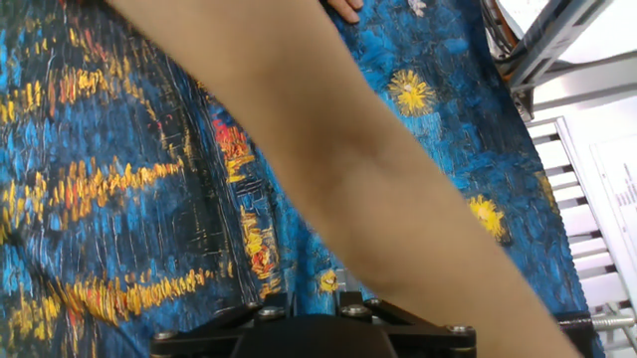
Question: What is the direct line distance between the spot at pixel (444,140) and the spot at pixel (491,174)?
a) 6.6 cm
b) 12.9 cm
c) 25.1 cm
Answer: a) 6.6 cm

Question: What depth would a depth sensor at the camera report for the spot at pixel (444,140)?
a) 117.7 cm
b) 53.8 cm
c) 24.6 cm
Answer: b) 53.8 cm

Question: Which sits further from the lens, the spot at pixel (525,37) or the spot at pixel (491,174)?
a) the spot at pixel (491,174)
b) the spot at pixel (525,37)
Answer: a) the spot at pixel (491,174)

